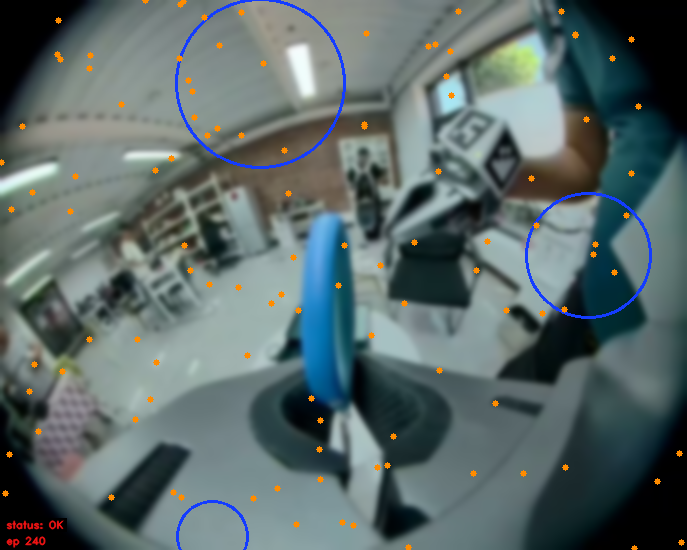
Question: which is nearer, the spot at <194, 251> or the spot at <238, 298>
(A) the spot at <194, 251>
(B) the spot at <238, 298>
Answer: B

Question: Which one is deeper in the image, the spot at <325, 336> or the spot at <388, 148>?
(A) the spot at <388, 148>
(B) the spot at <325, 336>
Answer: A

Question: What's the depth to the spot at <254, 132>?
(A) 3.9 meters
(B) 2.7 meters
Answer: B

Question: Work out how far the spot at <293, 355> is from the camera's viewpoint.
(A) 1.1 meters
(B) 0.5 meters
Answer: B

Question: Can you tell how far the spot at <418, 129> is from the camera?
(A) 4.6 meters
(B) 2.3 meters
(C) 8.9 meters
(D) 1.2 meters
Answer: B

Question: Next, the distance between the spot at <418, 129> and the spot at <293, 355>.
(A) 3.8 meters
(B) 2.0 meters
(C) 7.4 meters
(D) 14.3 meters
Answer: A

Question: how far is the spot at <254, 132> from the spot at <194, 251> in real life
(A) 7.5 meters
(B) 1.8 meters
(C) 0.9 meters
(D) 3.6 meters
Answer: D

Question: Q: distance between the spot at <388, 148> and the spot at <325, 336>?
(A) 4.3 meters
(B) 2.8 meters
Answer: A

